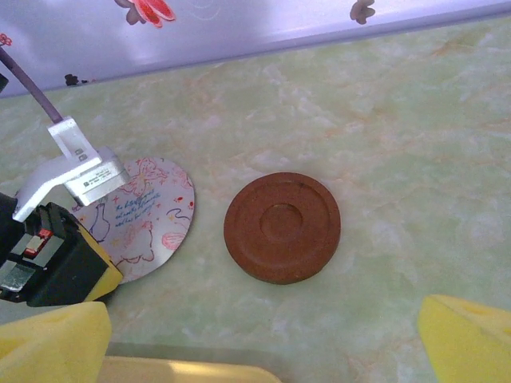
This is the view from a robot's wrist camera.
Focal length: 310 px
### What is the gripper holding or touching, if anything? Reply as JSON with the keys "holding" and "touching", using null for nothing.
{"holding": null, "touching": null}

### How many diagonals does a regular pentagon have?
A regular pentagon has five diagonals.

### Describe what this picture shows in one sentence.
A view from above of a pale green marbled surface with a round brown disc in the middle, a round illustrated mat and a black and yellow device on the left, and yellow gripper fingers at the lower corners.

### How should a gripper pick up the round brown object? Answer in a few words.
Grip it gently by opposite edges.

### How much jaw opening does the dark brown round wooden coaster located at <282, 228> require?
10.8 cm

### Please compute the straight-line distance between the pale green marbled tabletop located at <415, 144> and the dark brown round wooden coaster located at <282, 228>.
16.0 cm

